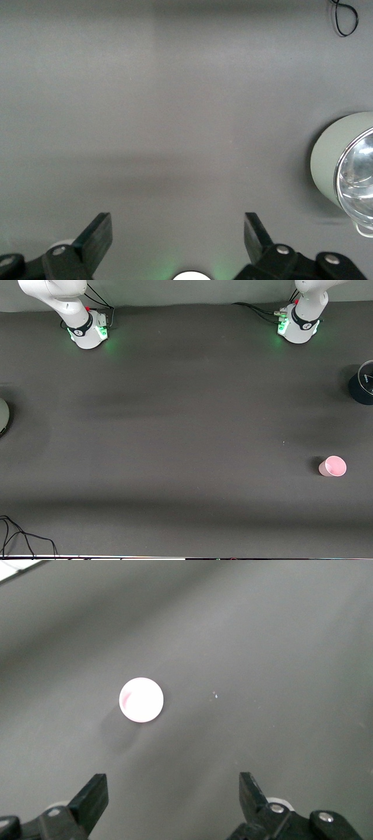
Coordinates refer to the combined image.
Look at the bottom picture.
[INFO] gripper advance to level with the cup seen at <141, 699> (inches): 10.5
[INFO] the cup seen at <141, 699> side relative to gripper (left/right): left
